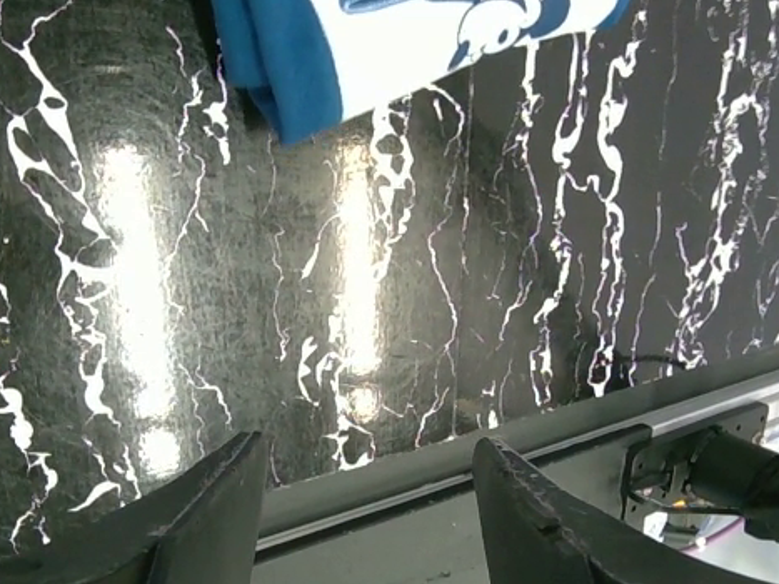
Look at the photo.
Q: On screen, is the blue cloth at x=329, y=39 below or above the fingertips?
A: Above.
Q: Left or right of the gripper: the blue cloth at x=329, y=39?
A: Left.
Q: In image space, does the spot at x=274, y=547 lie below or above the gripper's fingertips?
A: Below.
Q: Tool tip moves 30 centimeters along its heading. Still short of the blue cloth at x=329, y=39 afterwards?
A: Nope.
